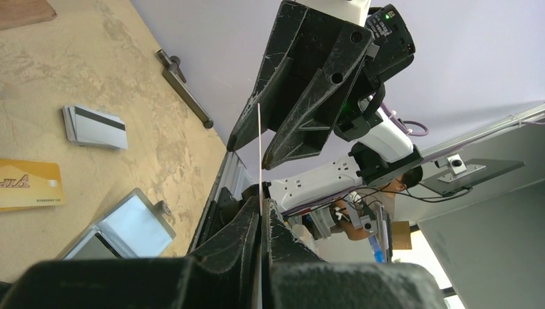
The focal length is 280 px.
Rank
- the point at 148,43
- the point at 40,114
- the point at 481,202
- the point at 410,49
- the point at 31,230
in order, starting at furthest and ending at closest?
1. the point at 481,202
2. the point at 148,43
3. the point at 40,114
4. the point at 31,230
5. the point at 410,49

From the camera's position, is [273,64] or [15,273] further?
[15,273]

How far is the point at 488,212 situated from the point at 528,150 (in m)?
0.729

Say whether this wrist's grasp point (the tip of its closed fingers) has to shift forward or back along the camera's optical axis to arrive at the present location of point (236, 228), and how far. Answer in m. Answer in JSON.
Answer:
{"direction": "back", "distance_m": 0.052}

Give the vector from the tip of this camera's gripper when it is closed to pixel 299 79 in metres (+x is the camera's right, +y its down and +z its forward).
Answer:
(0.026, -0.087, 0.074)

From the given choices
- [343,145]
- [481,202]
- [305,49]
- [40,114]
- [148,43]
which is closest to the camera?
[305,49]

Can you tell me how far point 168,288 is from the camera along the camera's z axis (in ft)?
0.102

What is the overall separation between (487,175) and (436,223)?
8.880ft

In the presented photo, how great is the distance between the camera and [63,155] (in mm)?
366

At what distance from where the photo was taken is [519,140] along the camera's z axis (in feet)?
7.819

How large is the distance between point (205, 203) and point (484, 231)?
3.104 meters

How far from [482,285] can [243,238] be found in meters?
3.147

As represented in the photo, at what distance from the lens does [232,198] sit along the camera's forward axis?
0.763 metres

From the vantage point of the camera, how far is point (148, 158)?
1.717 ft

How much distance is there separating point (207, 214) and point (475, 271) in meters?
2.890

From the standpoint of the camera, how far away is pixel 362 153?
56.6 centimetres

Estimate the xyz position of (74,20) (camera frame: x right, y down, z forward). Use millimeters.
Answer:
(-359, -241, 485)

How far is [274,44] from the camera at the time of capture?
0.659ft

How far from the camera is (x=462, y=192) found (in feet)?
2.613

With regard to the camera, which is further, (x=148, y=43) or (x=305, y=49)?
(x=148, y=43)

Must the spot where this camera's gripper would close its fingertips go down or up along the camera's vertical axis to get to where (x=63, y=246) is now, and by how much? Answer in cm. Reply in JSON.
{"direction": "down", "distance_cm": 8.1}

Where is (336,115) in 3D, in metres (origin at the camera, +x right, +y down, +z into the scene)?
(0.047, -0.033, 0.218)

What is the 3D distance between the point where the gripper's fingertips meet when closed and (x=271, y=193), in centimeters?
45.8

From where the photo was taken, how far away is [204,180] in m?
0.679

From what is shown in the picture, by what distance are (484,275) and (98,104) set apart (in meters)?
3.157

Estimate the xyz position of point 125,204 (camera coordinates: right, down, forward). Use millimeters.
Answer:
(-218, 68, 393)

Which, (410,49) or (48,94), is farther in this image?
(48,94)
